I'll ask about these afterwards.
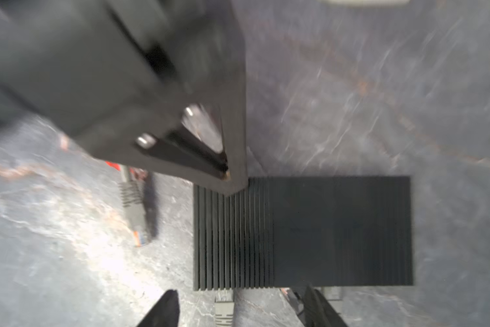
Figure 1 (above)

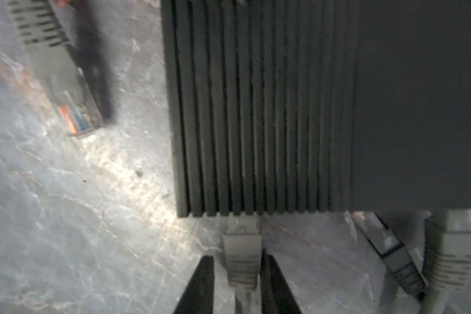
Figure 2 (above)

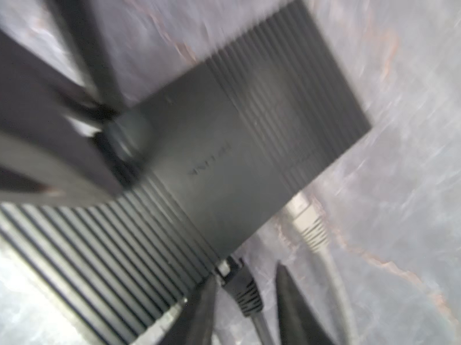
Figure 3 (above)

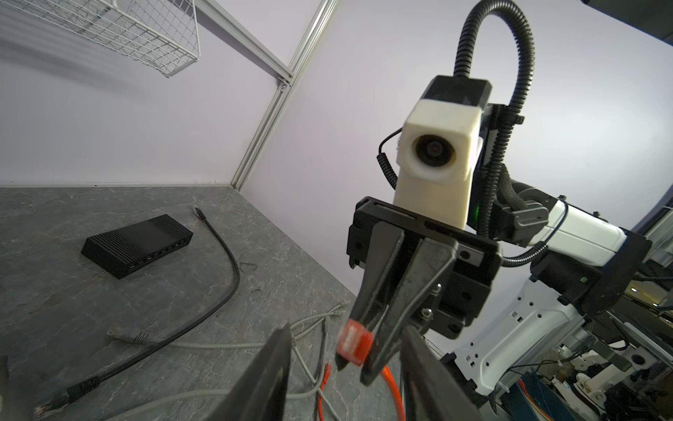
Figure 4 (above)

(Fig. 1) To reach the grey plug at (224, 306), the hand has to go left.
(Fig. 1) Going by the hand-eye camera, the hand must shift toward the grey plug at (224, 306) down.
